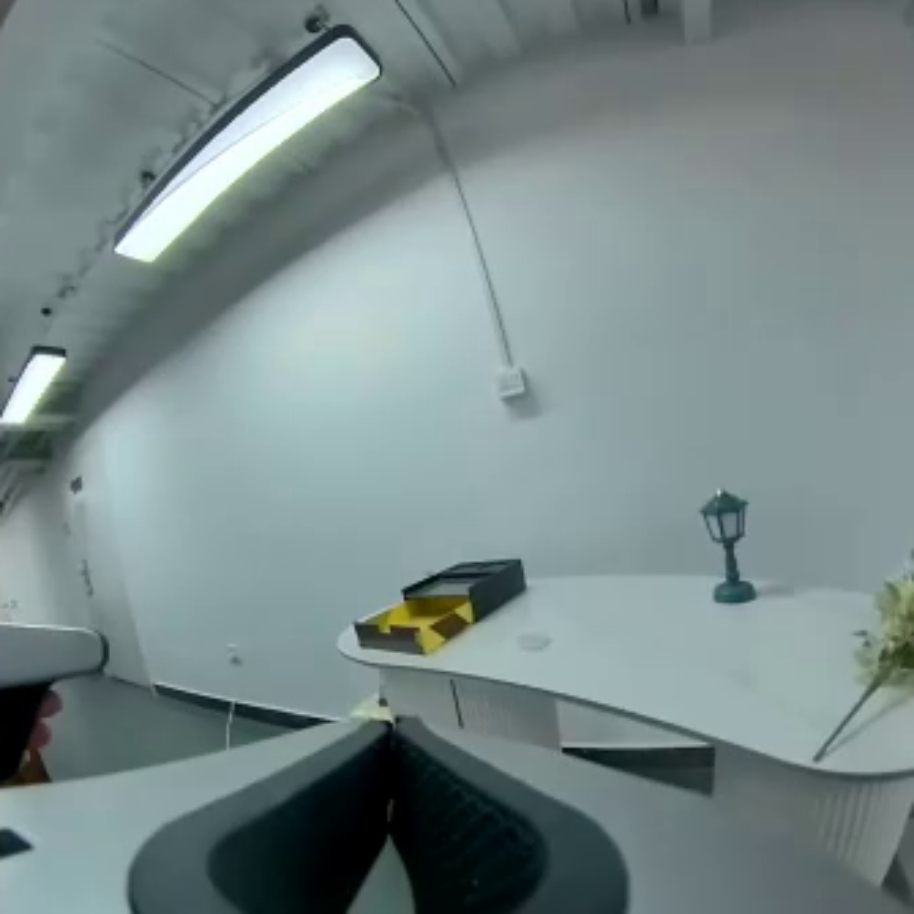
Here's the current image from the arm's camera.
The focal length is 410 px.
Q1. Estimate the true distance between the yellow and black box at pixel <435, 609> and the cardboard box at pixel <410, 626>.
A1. 7.0 centimeters.

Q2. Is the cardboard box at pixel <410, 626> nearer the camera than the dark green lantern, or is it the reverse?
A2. The dark green lantern.

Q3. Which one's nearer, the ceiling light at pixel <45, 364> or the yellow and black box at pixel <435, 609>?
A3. The yellow and black box.

